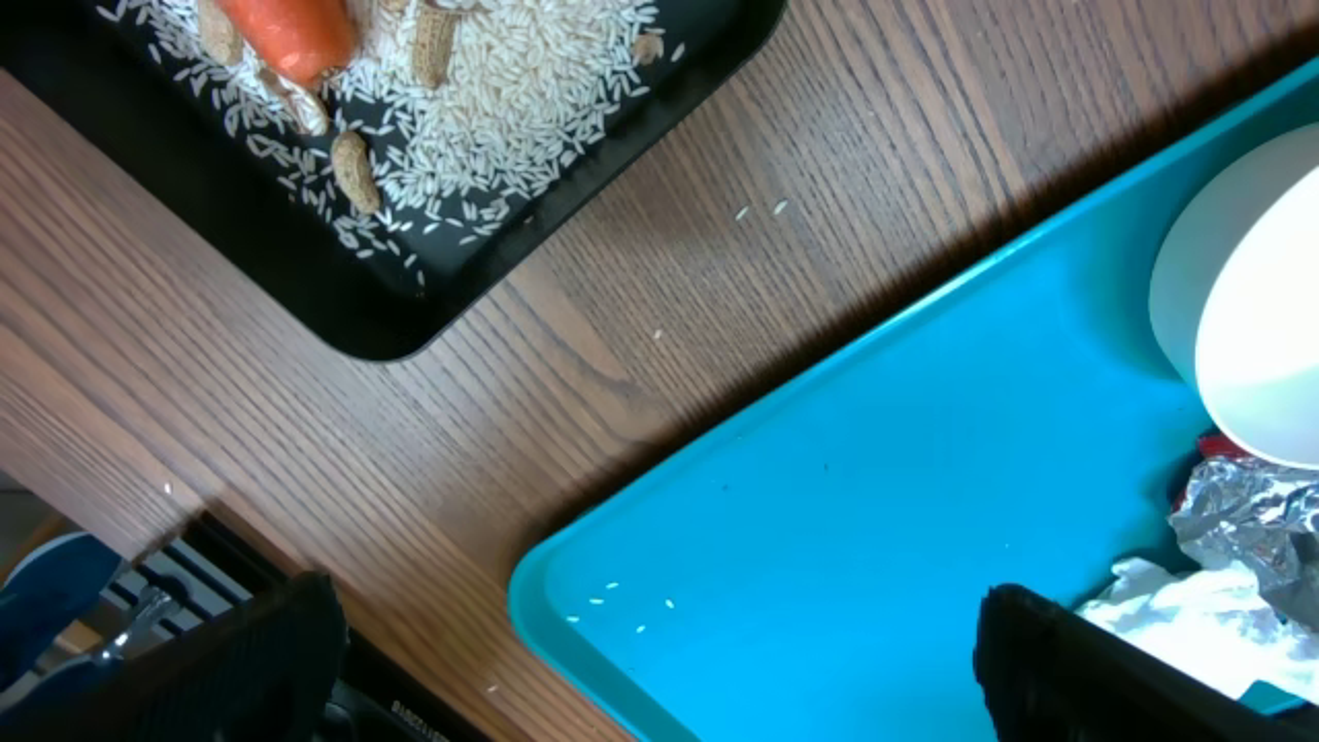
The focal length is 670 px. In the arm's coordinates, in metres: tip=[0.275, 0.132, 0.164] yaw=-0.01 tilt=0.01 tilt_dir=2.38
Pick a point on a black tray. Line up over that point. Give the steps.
Black tray: pixel (75, 54)
Spot straight below the gripper: (664, 261)
Gap right in the image ≈ -0.194 m
Gap up in the image ≈ 0.068 m
Image right, in the arm's axes = (cos(yaw), sin(yaw)) = (cos(-0.01), sin(-0.01)) = (1.000, -0.010)
Image up, in the arm's axes = (-sin(yaw), cos(yaw)) = (0.010, 1.000)
Move = gap right · image right + gap up · image up = -0.194 · (1.000, -0.010) + 0.068 · (0.010, 1.000) = (-0.193, 0.070) m
Target = tip + move = (0.275, 0.132) + (-0.193, 0.070) = (0.082, 0.202) m
Distance to move = √((-0.193)² + 0.070²) = 0.205 m
Lined up before the move (within 0.02 m)? 0.205 ≥ 0.02, so no
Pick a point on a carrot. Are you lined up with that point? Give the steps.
Carrot: pixel (295, 31)
Spot straight below the gripper: (664, 261)
Gap right in the image ≈ -0.105 m
Gap up in the image ≈ 0.076 m
Image right, in the arm's axes = (cos(yaw), sin(yaw)) = (cos(-0.01), sin(-0.01)) = (1.000, -0.010)
Image up, in the arm's axes = (-sin(yaw), cos(yaw)) = (0.010, 1.000)
Move = gap right · image right + gap up · image up = -0.105 · (1.000, -0.010) + 0.076 · (0.010, 1.000) = (-0.104, 0.077) m
Target = tip + move = (0.275, 0.132) + (-0.104, 0.077) = (0.171, 0.209) m
Distance to move = √((-0.104)² + 0.077²) = 0.129 m
Lined up (within 0.02 m)? 0.129 ≥ 0.02, so no
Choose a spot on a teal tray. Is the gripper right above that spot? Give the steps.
Teal tray: pixel (959, 464)
Spot straight below the gripper: (664, 261)
Gap right in the image ≈ 0.127 m
Gap up in the image ≈ -0.086 m
Image right, in the arm's axes = (cos(yaw), sin(yaw)) = (cos(-0.01), sin(-0.01)) = (1.000, -0.010)
Image up, in the arm's axes = (-sin(yaw), cos(yaw)) = (0.010, 1.000)
Move = gap right · image right + gap up · image up = 0.127 · (1.000, -0.010) + (-0.086) · (0.010, 1.000) = (0.126, -0.087) m
Target = tip + move = (0.275, 0.132) + (0.126, -0.087) = (0.401, 0.045) m
Distance to move = √(0.126² + (-0.087)²) = 0.153 m
Lined up (within 0.02 m)? 0.153 ≥ 0.02, so no
